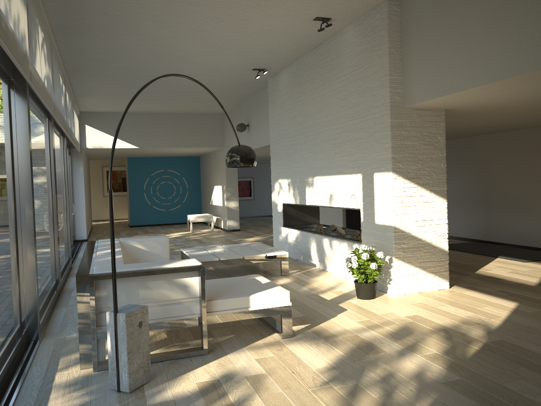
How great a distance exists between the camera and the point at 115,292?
2769mm

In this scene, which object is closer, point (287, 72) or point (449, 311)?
point (449, 311)

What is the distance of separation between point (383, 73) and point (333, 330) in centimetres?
269

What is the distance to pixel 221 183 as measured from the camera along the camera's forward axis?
12.6 m

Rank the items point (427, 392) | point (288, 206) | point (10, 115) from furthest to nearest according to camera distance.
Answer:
point (288, 206) > point (10, 115) > point (427, 392)

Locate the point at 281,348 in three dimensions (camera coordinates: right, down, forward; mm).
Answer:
(80, 1111, 3445)

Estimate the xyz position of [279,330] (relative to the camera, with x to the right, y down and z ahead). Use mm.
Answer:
(70, 1064, 3746)

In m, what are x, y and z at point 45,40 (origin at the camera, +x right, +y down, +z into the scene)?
(-2.39, -1.66, 4.97)

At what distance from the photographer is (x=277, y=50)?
255 inches

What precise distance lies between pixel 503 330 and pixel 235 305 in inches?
83.1

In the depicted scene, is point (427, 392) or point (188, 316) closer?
point (427, 392)

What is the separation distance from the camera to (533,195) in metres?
7.45

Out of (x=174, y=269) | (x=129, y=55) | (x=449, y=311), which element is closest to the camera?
(x=174, y=269)

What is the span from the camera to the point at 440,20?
168 inches

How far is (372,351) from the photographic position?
331 cm

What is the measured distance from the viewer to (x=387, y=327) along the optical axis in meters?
3.84

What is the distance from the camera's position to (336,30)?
18.8ft

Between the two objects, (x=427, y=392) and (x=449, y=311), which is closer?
(x=427, y=392)

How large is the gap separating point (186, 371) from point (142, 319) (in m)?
0.49

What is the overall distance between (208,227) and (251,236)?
248cm

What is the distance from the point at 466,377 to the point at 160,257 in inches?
136

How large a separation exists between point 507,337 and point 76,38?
18.2 feet

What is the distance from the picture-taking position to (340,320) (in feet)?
13.4
